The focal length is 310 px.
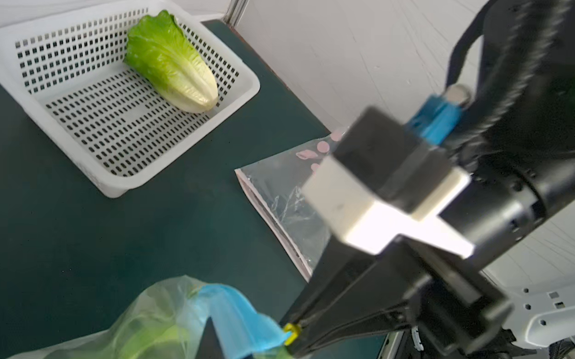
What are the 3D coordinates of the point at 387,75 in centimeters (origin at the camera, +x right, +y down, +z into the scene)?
(21.3, -21.9, 73.9)

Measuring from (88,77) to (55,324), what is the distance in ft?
1.171

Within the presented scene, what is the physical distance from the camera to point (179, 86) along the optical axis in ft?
1.616

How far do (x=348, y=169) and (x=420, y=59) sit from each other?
0.658 meters

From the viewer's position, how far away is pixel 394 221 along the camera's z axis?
0.420 ft

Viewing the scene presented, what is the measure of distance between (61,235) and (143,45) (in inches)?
11.72

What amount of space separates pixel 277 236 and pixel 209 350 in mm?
447

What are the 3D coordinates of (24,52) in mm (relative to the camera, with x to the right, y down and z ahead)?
(-350, -160, 343)

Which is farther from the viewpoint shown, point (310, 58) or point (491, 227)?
point (310, 58)

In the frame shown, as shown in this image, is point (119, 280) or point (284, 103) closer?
point (119, 280)

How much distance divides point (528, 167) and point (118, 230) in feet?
1.316

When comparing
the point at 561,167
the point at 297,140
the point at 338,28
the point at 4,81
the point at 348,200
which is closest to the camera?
the point at 348,200

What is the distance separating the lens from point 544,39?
0.320ft

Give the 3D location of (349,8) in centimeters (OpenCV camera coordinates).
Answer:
(13.1, -36.1, 71.8)

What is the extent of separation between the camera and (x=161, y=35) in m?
0.466

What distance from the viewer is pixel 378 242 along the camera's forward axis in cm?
13.1

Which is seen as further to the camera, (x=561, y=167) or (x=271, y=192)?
(x=271, y=192)

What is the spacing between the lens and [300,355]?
0.662ft

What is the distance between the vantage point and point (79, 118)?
41.5 cm

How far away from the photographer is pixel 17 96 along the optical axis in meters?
0.283

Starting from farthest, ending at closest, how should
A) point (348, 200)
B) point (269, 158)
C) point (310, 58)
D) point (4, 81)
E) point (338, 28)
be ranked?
point (310, 58)
point (338, 28)
point (269, 158)
point (4, 81)
point (348, 200)

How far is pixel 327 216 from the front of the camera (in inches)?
5.11

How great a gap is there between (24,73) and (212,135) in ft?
1.002
